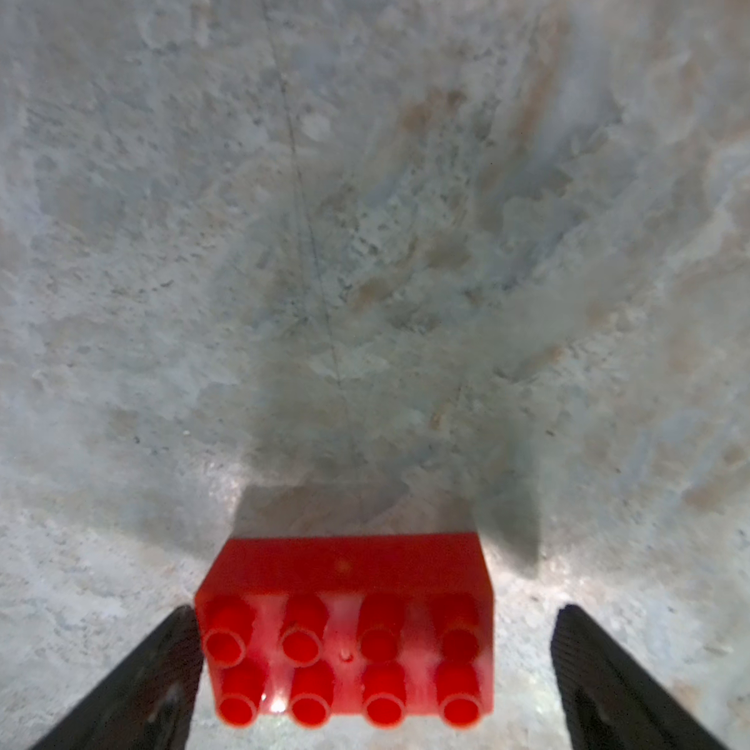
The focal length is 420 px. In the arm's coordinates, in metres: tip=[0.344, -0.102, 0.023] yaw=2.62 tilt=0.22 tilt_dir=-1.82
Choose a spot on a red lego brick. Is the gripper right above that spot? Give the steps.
Red lego brick: at (340, 623)
Spot straight below the gripper: (377, 621)
Error right in the picture ≈ -0.007 m
Error up in the picture ≈ 0.006 m
Picture right, in the arm's axes = (cos(yaw), sin(yaw)) = (cos(2.62), sin(2.62)) = (-0.867, 0.498)
Picture up, in the arm's axes = (-sin(yaw), cos(yaw)) = (-0.498, -0.867)
Move = error right · picture right + error up · picture up = -0.007 · (-0.867, 0.498) + 0.006 · (-0.498, -0.867) = (0.003, -0.009) m
Target = tip + move = (0.344, -0.102) + (0.003, -0.009) = (0.347, -0.111) m
Distance to move = √(0.003² + (-0.009)²) = 0.009 m
Lined up (within 0.02 m)? 0.009 < 0.02, so yes
